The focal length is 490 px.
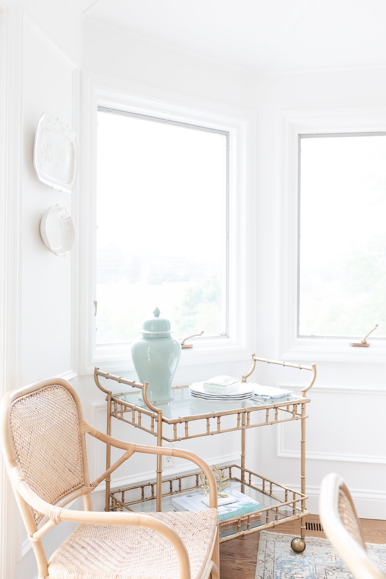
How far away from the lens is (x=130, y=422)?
81.7 inches

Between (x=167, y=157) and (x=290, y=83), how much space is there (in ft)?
2.71

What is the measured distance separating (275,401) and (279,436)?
25.6 inches

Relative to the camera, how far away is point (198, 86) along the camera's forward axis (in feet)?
8.49

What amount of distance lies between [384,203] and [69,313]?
1841 millimetres

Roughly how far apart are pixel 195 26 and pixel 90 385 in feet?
5.79

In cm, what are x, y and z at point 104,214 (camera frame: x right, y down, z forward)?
(-44, -37, 242)

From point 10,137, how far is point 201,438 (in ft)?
5.70

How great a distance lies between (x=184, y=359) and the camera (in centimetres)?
253

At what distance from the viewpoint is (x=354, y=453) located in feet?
8.82

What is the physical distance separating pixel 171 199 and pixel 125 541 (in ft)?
5.60

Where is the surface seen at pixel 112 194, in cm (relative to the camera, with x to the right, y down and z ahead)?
(-40, -48, 245)

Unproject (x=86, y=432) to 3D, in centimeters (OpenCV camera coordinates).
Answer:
(-38, 51, 173)

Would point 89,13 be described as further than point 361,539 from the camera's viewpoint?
Yes

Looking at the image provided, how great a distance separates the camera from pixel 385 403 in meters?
2.66

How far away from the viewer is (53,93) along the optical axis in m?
1.97

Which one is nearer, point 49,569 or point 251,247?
point 49,569

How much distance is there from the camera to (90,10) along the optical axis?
7.08 ft

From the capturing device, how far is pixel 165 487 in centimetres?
250

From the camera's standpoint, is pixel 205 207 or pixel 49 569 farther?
pixel 205 207

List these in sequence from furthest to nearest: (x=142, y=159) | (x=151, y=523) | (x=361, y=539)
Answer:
1. (x=142, y=159)
2. (x=151, y=523)
3. (x=361, y=539)

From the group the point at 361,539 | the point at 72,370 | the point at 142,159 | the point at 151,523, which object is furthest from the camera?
the point at 142,159

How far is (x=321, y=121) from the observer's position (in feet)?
8.95
